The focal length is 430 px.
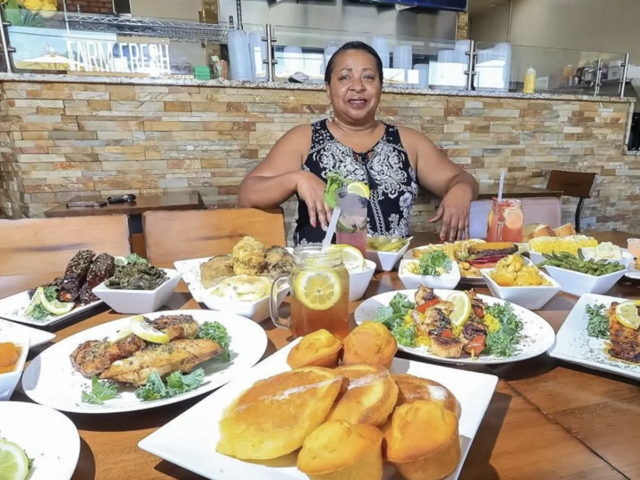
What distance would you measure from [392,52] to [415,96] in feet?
1.58

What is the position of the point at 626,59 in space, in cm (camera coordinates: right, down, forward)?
(276, -162, 363)

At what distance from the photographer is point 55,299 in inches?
47.2

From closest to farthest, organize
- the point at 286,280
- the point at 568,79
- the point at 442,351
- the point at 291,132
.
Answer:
the point at 442,351 < the point at 286,280 < the point at 291,132 < the point at 568,79

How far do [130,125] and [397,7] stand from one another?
14.4ft

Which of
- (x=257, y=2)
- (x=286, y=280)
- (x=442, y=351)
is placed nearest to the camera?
(x=442, y=351)

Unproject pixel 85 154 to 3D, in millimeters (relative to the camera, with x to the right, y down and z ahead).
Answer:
(-1583, -583, 3062)

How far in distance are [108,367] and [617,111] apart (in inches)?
176

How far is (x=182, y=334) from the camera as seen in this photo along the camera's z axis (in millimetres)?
923

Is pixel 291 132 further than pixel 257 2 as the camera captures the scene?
No

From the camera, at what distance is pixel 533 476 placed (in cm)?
57

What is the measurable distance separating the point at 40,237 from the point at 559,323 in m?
1.83

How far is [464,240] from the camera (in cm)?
176

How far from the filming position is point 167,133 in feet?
10.3

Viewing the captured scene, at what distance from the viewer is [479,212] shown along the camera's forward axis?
7.23 feet

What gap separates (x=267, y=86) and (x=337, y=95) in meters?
1.08

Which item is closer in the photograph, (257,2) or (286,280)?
(286,280)

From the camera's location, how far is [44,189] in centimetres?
306

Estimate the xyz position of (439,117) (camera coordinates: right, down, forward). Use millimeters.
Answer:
(980, -1002, 3438)

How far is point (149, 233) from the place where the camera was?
1.83 metres

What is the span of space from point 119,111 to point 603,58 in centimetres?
403

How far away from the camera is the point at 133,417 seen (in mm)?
760

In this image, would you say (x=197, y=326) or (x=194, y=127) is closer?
(x=197, y=326)
